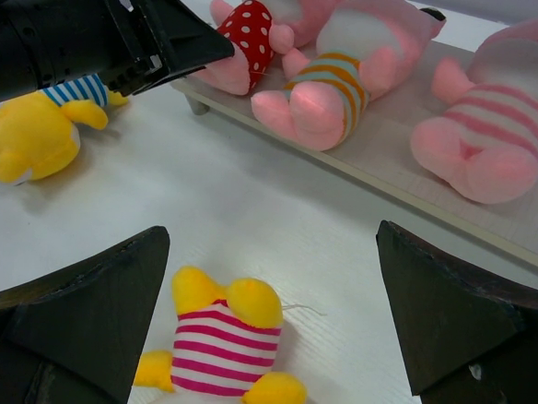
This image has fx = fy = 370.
**Question:** Sweeping right in the camera image, does the gripper travel toward or away from the pink-striped pink toy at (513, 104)?
**Answer:** toward

**Question:** For someone facing the lens head-on, which arm, left or right, would have to reach across their body to touch the pink-striped pink toy?
**Answer:** right

